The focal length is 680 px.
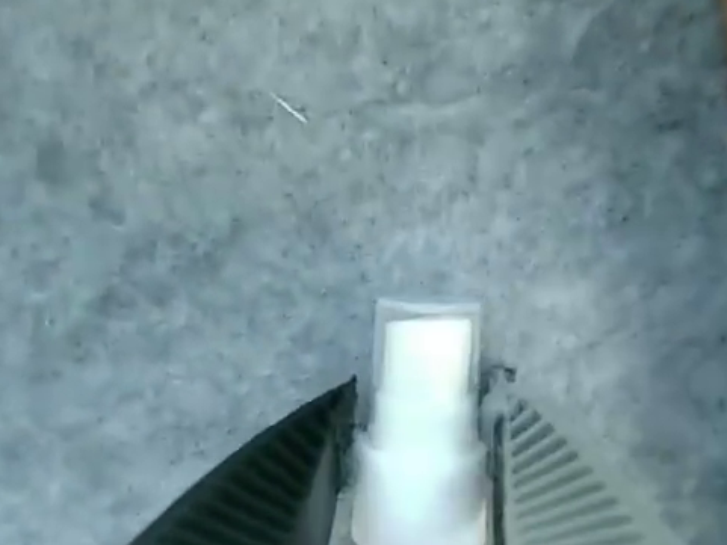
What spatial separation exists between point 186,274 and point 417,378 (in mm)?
46

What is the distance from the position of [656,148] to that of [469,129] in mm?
31

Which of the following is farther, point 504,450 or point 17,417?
point 17,417

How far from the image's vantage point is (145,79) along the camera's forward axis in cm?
11.8

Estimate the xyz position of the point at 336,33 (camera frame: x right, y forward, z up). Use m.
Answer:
(-0.004, 0.114, 0.039)

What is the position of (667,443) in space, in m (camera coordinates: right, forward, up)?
(0.054, 0.120, -0.031)

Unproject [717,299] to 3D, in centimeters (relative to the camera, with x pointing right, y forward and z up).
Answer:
(6.0, 11.4, -0.5)

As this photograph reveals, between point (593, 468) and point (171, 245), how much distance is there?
7.9 centimetres

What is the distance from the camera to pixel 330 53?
0.114m

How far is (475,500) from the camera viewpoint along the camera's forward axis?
4.44 inches

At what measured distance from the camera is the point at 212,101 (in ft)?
0.386

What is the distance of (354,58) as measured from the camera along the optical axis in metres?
0.114

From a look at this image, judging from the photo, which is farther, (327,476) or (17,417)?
(17,417)

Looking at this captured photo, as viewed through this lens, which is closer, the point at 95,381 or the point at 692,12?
the point at 692,12

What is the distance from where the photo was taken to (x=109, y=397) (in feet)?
0.424

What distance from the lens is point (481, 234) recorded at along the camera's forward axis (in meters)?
0.117

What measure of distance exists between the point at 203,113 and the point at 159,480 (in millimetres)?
69

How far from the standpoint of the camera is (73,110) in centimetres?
12.1

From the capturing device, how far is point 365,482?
0.114 meters

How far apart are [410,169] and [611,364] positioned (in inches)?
1.93
